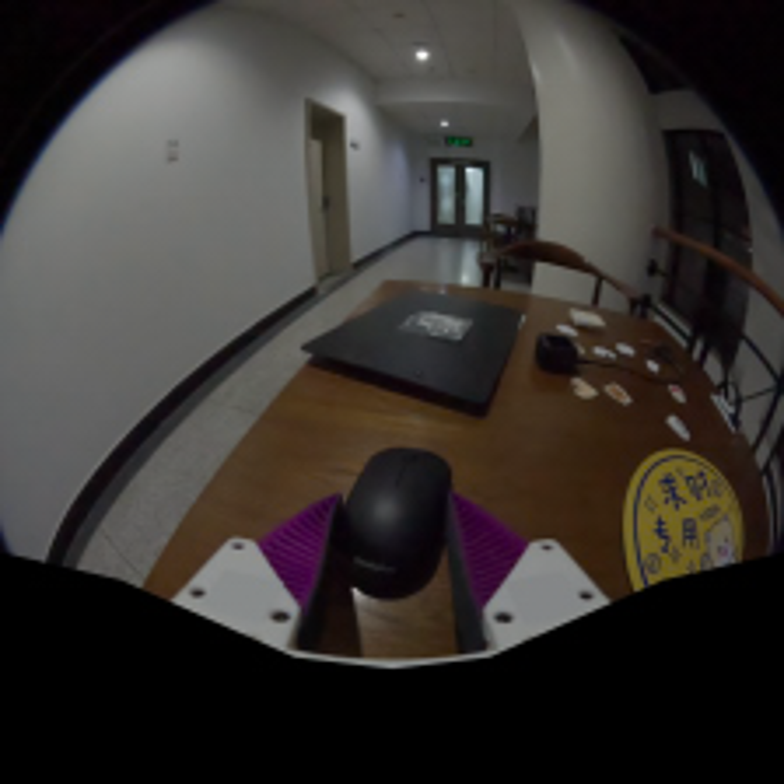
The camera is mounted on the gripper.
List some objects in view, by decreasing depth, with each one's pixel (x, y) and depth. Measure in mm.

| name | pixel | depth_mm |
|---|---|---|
| wooden chair | [551, 253] | 1073 |
| black laptop | [442, 348] | 368 |
| black power adapter | [554, 351] | 332 |
| small white sticker | [582, 390] | 311 |
| small white sticker | [614, 390] | 309 |

